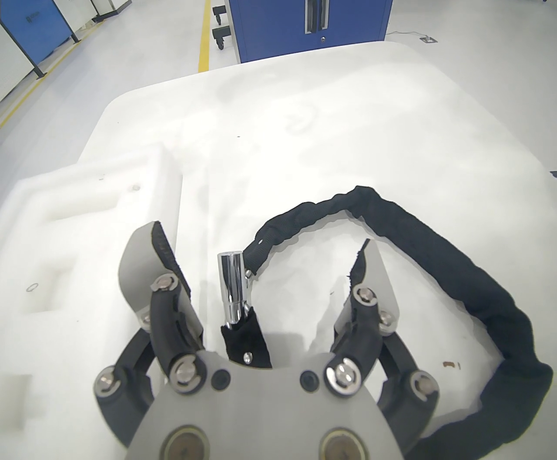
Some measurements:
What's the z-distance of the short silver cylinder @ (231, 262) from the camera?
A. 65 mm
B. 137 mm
B.

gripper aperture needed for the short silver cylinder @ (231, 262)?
17 mm

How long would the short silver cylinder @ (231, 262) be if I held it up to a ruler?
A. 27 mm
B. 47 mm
B.

